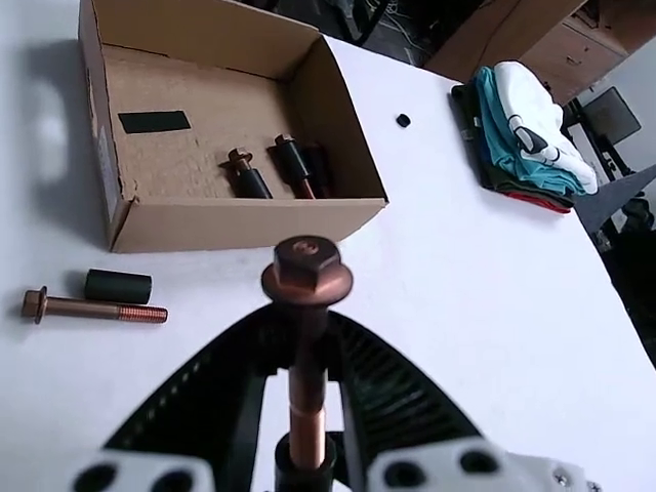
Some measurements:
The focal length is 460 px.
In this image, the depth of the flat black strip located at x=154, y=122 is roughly 0.35 metres.
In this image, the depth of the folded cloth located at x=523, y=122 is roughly 0.56 metres.
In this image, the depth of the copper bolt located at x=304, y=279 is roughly 0.11 metres.
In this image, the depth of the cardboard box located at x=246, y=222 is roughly 0.31 metres.
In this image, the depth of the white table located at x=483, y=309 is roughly 0.46 metres.
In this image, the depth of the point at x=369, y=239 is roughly 0.42 metres.
